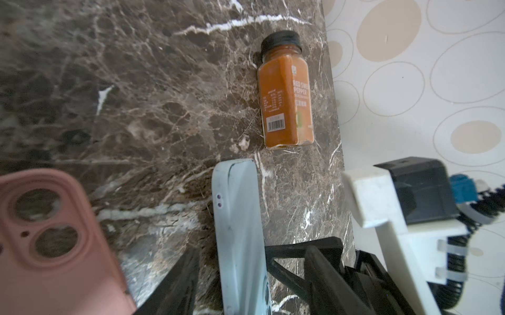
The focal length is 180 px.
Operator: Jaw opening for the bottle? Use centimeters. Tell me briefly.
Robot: The bottle measures 5 cm across.
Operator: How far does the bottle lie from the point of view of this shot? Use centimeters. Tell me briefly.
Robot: In this image, the depth of the bottle is roughly 17 cm.
